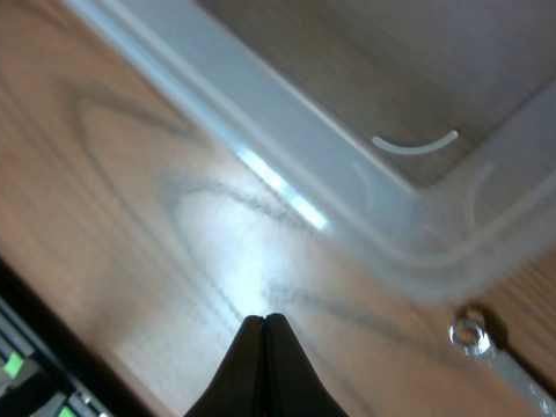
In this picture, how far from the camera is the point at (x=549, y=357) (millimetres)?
Around 191 millimetres.
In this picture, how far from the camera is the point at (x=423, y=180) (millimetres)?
Around 191 millimetres.
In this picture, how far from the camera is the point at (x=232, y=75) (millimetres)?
Around 209 millimetres.
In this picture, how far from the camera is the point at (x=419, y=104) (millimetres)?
Around 184 millimetres.
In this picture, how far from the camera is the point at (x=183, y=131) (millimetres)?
Around 226 millimetres.
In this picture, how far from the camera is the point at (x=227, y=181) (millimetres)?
Around 224 millimetres.
